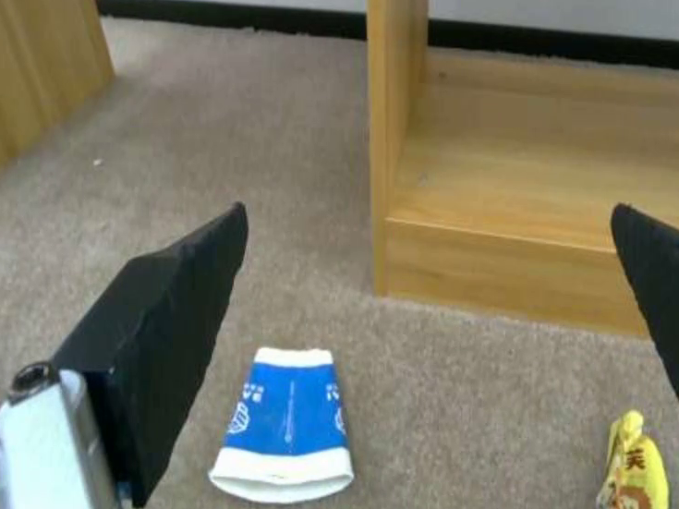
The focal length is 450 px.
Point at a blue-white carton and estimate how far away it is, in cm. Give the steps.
Position in the image: (284, 426)
Edge pixels: (228, 425), (345, 425)
Span in pixels = 345 − 228 = 117 px
Actual span ≈ 10.9 cm
Distance from the camera = focal length × actual span / span in pixels = 450 × 10.9 / 117 = 41.9 cm
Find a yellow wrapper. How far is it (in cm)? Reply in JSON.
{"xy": [635, 467], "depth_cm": 39.6}
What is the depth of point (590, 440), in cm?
43.9
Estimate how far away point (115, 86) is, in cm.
92.3
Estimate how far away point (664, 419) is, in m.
0.45
